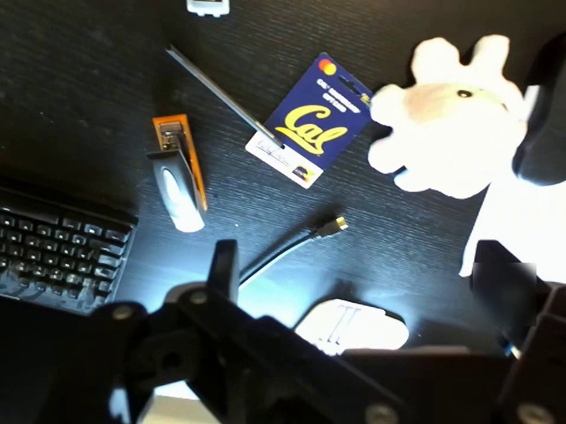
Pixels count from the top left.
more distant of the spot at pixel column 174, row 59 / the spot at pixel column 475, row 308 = The spot at pixel column 475, row 308.
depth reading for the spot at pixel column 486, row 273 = 15.3 centimetres.
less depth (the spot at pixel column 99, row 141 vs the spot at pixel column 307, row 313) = The spot at pixel column 99, row 141.
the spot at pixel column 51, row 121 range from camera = 45.0 centimetres.
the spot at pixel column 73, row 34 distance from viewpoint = 40.4 centimetres.
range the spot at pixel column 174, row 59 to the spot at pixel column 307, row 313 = 41.6 centimetres.
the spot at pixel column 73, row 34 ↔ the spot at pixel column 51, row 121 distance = 9.7 centimetres.
